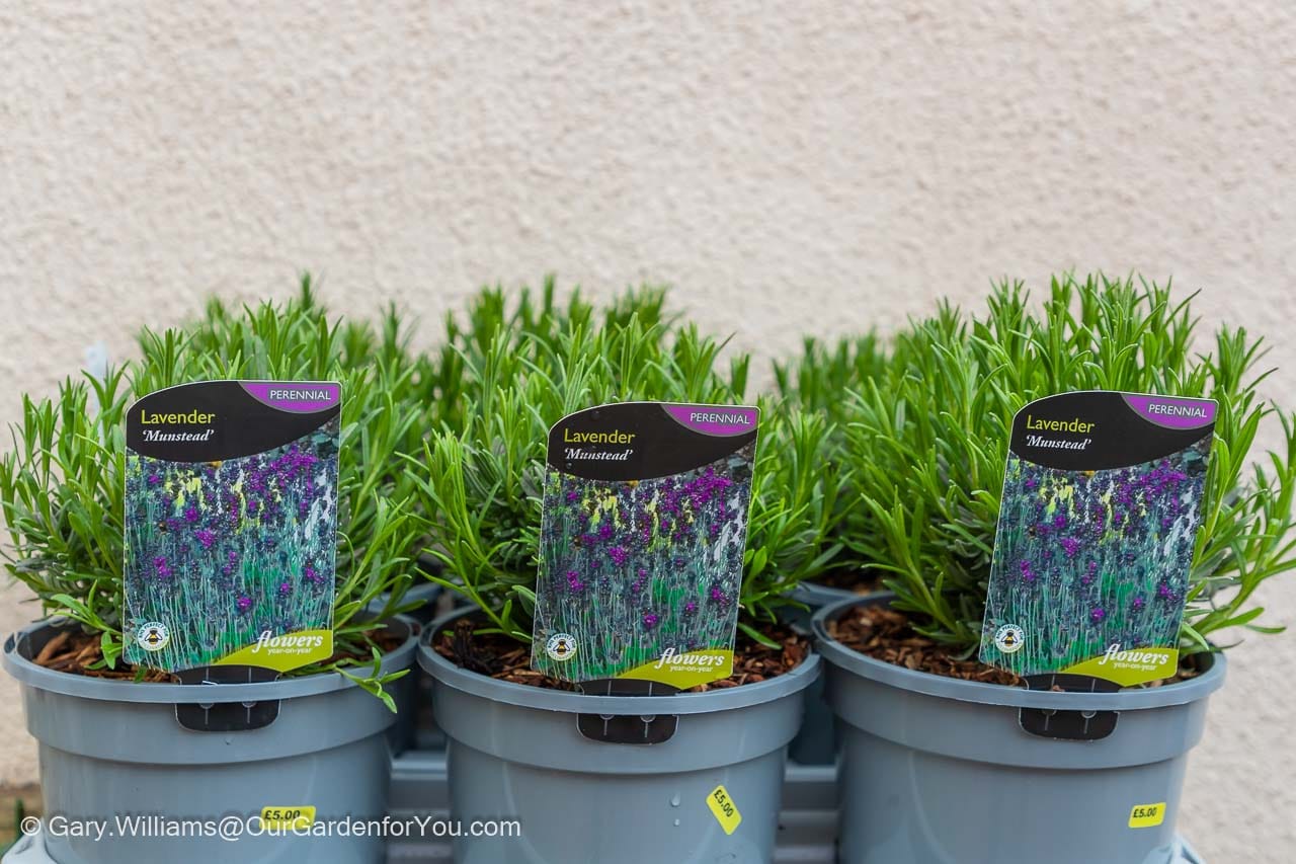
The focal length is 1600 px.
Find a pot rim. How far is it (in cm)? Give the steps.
Location: (996, 689)
Endpoints: (818, 650), (1222, 685)
Size in the image = √((1222 − 818)² + (685 − 650)²) = 406 px
Physical size ≈ 17.0 cm
Depth = focal length × physical size ÷ size in the image = 1600 × 17.0 ÷ 406 = 67.0 cm
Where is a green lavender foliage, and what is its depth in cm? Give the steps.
Location: (584, 377)
Endpoints: (425, 458), (845, 477)
Size in the image = √((845 − 425)² + (477 − 458)²) = 420 px
Physical size ≈ 18.7 cm
Depth = focal length × physical size ÷ size in the image = 1600 × 18.7 ÷ 420 = 71.2 cm
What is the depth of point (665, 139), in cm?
99.2
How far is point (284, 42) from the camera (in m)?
0.96
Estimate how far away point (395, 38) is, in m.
0.97
